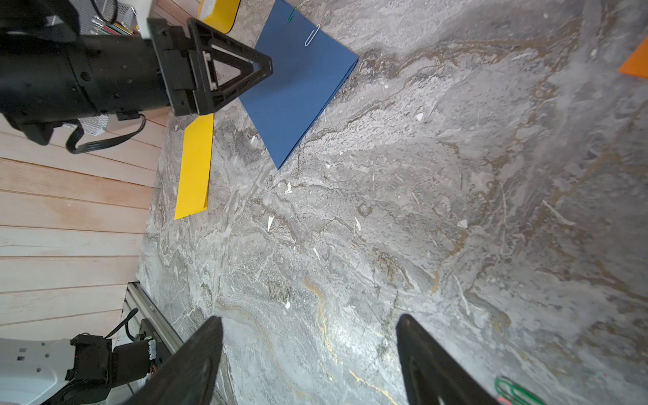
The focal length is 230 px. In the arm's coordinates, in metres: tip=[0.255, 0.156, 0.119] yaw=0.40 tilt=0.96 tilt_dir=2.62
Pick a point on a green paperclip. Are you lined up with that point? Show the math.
Green paperclip: at (511, 391)
Spot straight below the gripper: (405, 298)
Offset right in the picture ≈ 0.055 m
Offset up in the picture ≈ -0.042 m
Picture right, in the arm's axes = (cos(yaw), sin(yaw)) = (cos(0.40), sin(0.40)) = (0.921, 0.389)
Picture up, in the arm's axes = (-sin(yaw), cos(yaw)) = (-0.389, 0.921)
Move = offset right · picture right + offset up · picture up = 0.055 · (0.921, 0.389) + (-0.042) · (-0.389, 0.921) = (0.067, -0.017) m
Goal = tip + move = (0.255, 0.156) + (0.067, -0.017) = (0.322, 0.139) m
Distance to move = √(0.067² + (-0.017)²) = 0.069 m
Lined up (within 0.02 m)? 0.069 ≥ 0.02, so no
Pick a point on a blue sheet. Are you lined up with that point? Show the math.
Blue sheet: at (284, 104)
Spot straight below the gripper: (405, 298)
Offset right in the picture ≈ -0.143 m
Offset up in the picture ≈ 0.223 m
Picture right, in the arm's axes = (cos(yaw), sin(yaw)) = (cos(0.40), sin(0.40)) = (0.921, 0.389)
Picture up, in the arm's axes = (-sin(yaw), cos(yaw)) = (-0.389, 0.921)
Move = offset right · picture right + offset up · picture up = -0.143 · (0.921, 0.389) + 0.223 · (-0.389, 0.921) = (-0.218, 0.150) m
Goal = tip + move = (0.255, 0.156) + (-0.218, 0.150) = (0.037, 0.306) m
Distance to move = √((-0.218)² + 0.150²) = 0.265 m
Lined up (within 0.02 m)? 0.265 ≥ 0.02, so no
